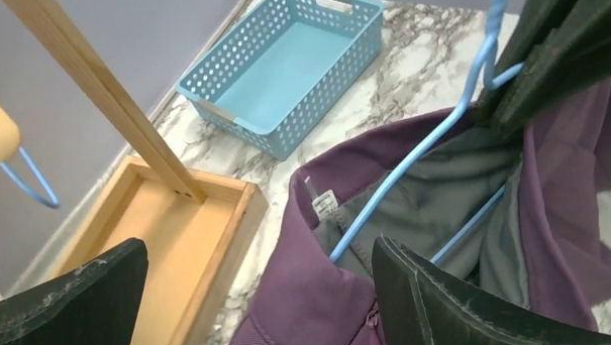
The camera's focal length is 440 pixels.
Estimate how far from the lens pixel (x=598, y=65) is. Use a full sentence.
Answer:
Relative to the camera, pixel (x=598, y=65) sits at a depth of 20.0 cm.
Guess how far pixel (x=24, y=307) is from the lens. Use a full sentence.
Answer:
The depth at pixel (x=24, y=307) is 8.2 cm.
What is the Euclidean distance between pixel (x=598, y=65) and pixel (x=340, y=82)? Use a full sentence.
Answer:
As the crow flies, pixel (x=598, y=65) to pixel (x=340, y=82) is 50.2 cm.
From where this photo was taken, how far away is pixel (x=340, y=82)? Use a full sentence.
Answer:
In camera coordinates, pixel (x=340, y=82) has a depth of 68.7 cm.
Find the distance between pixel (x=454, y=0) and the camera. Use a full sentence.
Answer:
The camera's distance to pixel (x=454, y=0) comes out to 82.5 cm.
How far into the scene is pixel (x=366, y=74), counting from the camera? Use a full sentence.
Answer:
Pixel (x=366, y=74) sits 73.1 cm from the camera.
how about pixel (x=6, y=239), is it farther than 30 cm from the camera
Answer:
yes
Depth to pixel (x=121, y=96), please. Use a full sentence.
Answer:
Looking through the camera, pixel (x=121, y=96) is about 46.4 cm away.
